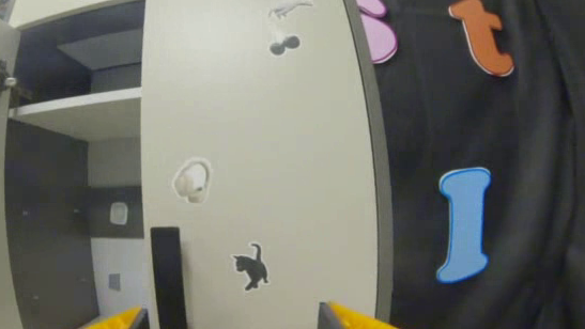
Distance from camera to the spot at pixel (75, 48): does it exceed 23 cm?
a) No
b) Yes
b
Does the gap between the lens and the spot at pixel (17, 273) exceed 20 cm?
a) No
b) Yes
b
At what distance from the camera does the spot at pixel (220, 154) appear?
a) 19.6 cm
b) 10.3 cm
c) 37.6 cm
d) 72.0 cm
c
